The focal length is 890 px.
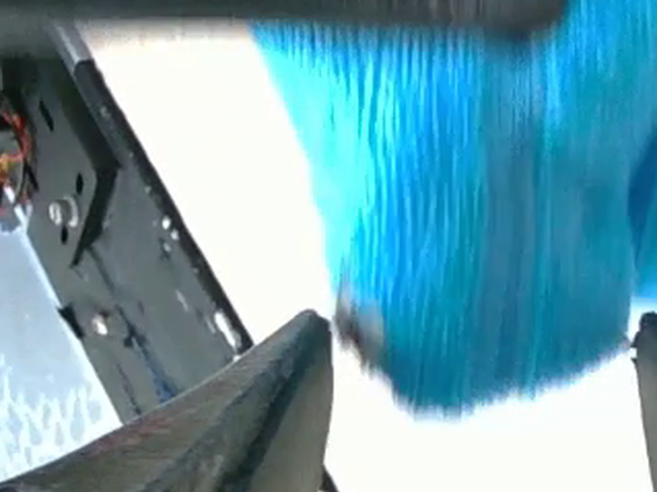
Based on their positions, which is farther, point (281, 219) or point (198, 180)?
point (198, 180)

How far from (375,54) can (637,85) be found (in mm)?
37

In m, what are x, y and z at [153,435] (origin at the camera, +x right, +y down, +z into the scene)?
(-0.017, 0.019, 0.098)

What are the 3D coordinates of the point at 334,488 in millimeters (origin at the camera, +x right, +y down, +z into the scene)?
(3, 80, 304)

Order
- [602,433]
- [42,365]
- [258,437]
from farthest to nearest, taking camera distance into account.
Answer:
1. [42,365]
2. [602,433]
3. [258,437]

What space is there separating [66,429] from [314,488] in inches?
14.58

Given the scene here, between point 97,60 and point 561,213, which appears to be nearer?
point 561,213

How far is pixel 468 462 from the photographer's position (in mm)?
242

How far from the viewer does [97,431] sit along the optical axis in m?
0.441

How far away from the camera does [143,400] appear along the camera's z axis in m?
0.392

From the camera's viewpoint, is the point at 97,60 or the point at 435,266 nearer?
the point at 435,266

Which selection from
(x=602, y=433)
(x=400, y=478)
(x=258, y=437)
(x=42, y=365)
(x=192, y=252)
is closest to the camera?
(x=258, y=437)

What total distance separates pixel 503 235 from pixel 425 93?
23 millimetres

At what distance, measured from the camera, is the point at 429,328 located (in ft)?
0.422

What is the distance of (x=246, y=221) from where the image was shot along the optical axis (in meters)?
0.305

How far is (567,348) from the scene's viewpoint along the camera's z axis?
130 millimetres

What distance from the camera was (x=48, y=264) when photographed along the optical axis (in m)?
0.439

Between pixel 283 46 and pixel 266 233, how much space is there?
17.1 centimetres

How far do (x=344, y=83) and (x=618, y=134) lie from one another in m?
0.040

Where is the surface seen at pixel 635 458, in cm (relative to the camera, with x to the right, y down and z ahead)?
(6.8, 4.8, 19.2)

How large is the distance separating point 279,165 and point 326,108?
0.154m

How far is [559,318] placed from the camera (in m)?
0.128

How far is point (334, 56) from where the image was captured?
12.4 centimetres
